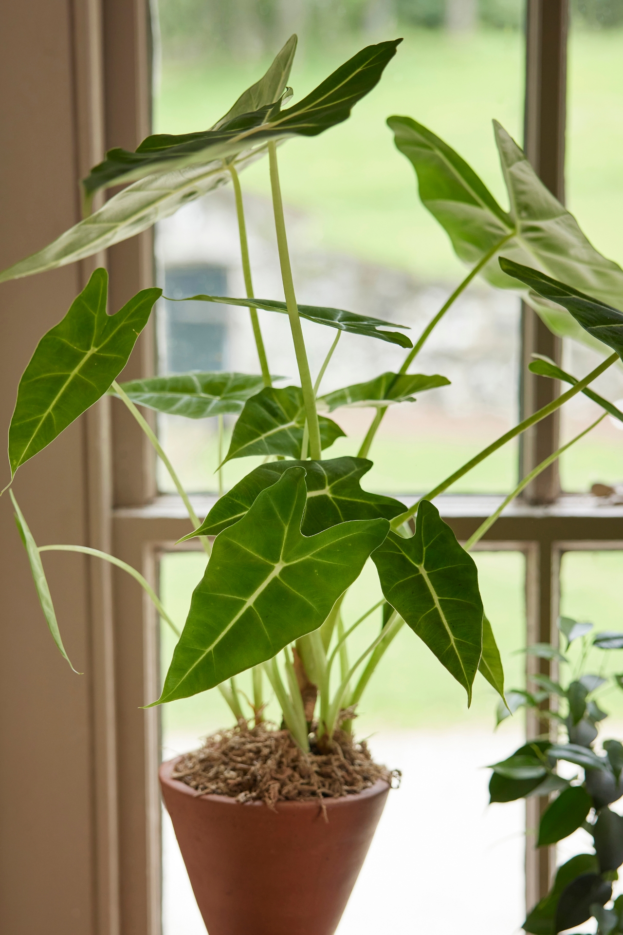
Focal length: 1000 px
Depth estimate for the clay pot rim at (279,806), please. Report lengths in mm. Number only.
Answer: 617
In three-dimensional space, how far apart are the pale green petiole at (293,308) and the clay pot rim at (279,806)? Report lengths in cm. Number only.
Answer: 30.3
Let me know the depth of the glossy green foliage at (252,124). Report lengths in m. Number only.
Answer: 0.520
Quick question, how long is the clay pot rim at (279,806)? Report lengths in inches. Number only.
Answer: 5.8
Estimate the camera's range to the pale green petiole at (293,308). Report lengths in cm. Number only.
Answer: 59.2
